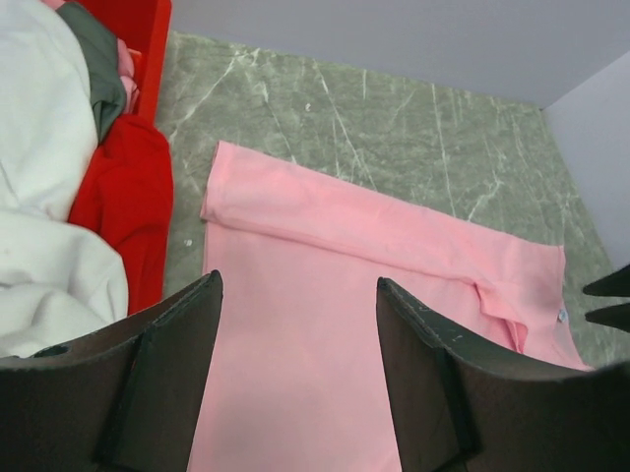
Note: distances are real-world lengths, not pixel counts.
the spot at (x=401, y=151) to the spot at (x=386, y=216) dist:
12.9 centimeters.
sensor-to-spot at (x=466, y=402) distance:
6.3 centimeters.
the spot at (x=212, y=66) rearward offset from the spot at (x=52, y=324):
25.5 centimeters.
est. distance the spot at (x=346, y=287) to the spot at (x=466, y=402):
37.7 centimeters.
more remote of the spot at (x=401, y=151) and the spot at (x=346, y=287):
The spot at (x=401, y=151).
distance camera to the spot at (x=386, y=216):
49.5 centimeters.
